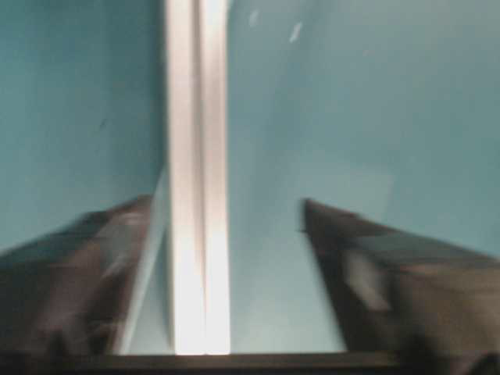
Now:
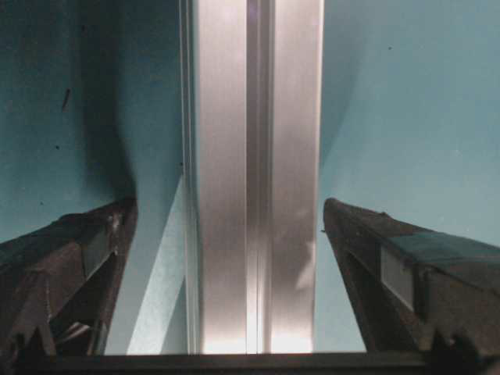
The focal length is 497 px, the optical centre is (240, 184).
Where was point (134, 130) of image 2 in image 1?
[138, 144]
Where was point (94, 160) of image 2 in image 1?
[117, 160]
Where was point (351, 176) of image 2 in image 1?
[256, 169]
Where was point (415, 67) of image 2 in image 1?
[287, 110]
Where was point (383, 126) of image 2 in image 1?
[272, 142]
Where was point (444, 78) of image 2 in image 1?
[303, 115]
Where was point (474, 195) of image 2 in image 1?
[326, 179]
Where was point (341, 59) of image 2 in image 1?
[247, 106]
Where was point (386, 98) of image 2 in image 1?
[272, 126]
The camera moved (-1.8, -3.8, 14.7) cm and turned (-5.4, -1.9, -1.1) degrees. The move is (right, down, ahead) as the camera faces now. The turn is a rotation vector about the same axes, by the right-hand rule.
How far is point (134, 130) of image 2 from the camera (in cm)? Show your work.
Same point in image 1: (138, 144)
Lens distortion: small
Without the rotation = (138, 144) rotated by (5.4, 1.9, 1.1) degrees = (155, 95)
Shift in y = 95 - 130 = -35 px
Pixels from centre = 95 - 184 = -89 px
Depth = (focal length × move down - pixels from centre × move ahead) / shift = (497 × (-3.8) - (-89) × 14.7) / (-35) = (-1888.6 - (-1308.3)) / (-35) = -580.3 / (-35) = 16.6 cm
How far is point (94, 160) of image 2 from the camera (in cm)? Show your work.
Same point in image 1: (117, 160)
Lens distortion: small
Without the rotation = (117, 160) rotated by (5.4, 1.9, 1.1) degrees = (134, 111)
Shift in y = 111 - 160 = -49 px
Pixels from centre = 111 - 184 = -73 px
Depth = (focal length × move down - pixels from centre × move ahead) / shift = (497 × (-3.8) - (-73) × 14.7) / (-49) = (-1888.6 - (-1073.1)) / (-49) = -815.5 / (-49) = 16.6 cm
